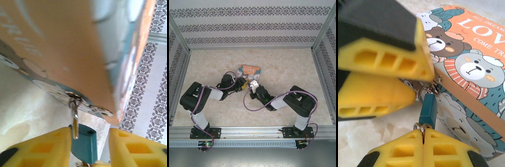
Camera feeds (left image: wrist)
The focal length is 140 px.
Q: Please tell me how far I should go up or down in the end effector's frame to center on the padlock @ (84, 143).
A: Looks like 0.9 centimetres down.
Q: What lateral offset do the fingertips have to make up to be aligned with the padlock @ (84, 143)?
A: Approximately 0.4 centimetres to the left.
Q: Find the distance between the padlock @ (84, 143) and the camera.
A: Close to 9.9 centimetres.
